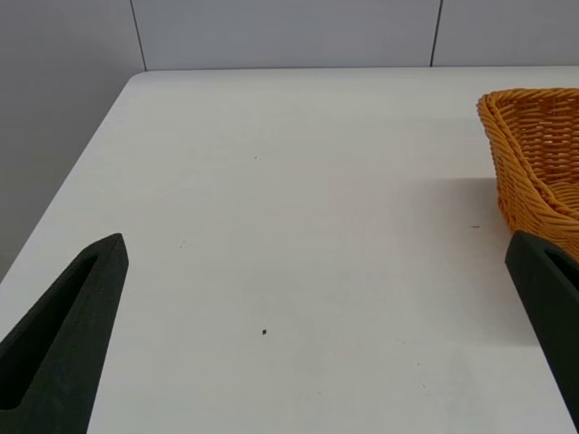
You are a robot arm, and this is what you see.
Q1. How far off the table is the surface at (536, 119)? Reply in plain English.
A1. It's 66 millimetres up.

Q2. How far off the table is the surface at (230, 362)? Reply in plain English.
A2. It's 0 millimetres up.

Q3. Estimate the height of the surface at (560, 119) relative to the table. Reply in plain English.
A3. Its height is 66 millimetres.

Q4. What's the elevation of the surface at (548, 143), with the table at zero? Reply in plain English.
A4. Its height is 45 millimetres.

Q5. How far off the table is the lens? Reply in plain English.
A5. It's 289 millimetres up.

